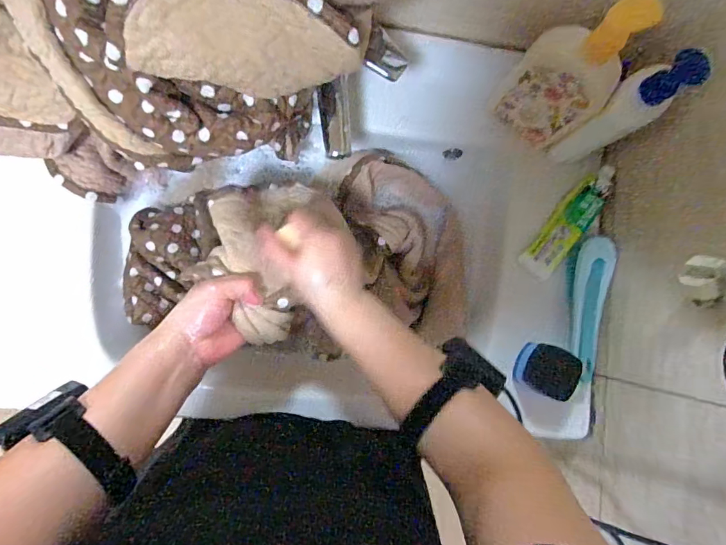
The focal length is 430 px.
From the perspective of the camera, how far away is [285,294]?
462 millimetres

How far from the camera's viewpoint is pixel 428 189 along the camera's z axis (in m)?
0.637

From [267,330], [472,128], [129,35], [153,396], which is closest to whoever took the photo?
[129,35]

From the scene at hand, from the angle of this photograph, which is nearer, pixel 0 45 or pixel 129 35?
pixel 129 35

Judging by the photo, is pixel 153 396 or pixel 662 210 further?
pixel 662 210

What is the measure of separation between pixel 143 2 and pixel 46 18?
116mm

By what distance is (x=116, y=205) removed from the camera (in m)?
0.566

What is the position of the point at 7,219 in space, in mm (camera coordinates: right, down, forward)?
(-443, -66, 544)

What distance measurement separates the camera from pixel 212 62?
335mm

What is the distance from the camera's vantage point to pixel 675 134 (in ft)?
1.703

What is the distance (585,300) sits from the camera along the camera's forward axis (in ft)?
1.852

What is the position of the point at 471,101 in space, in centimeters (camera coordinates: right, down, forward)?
(14.8, -23.2, 59.4)

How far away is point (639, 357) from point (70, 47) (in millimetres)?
660

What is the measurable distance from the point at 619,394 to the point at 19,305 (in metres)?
0.779

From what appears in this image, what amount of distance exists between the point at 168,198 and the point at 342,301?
0.331 meters

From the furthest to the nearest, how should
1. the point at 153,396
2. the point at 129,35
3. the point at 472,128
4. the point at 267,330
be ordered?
the point at 472,128
the point at 267,330
the point at 153,396
the point at 129,35

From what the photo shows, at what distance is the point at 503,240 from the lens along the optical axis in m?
0.611

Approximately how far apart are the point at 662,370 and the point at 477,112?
39.5cm

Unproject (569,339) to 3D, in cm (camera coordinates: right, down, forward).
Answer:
(27.0, 8.8, 56.3)

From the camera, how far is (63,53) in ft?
1.184

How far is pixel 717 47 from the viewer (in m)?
0.474

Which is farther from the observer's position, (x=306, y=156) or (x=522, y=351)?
(x=306, y=156)

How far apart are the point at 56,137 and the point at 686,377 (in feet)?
2.361
